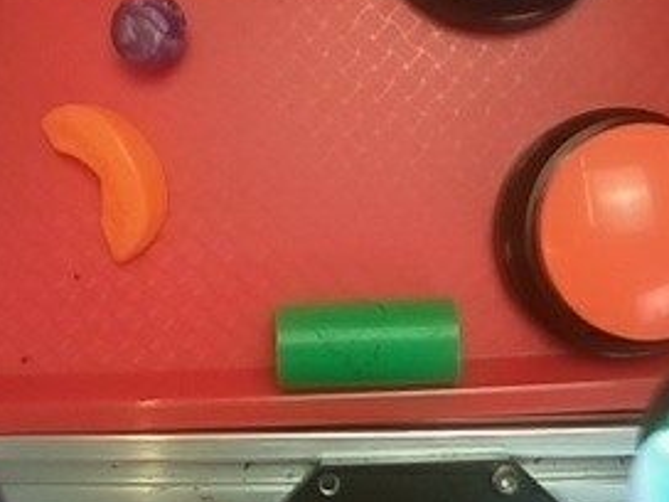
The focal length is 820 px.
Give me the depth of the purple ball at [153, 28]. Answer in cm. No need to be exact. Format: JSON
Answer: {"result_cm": 27}
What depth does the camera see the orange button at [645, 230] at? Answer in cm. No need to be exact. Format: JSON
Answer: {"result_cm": 25}
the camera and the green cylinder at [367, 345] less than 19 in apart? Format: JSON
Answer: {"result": true}
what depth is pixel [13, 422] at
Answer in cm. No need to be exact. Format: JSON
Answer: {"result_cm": 27}
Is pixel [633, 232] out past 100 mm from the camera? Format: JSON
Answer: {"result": true}
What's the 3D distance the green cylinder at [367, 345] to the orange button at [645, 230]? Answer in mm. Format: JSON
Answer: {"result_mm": 94}
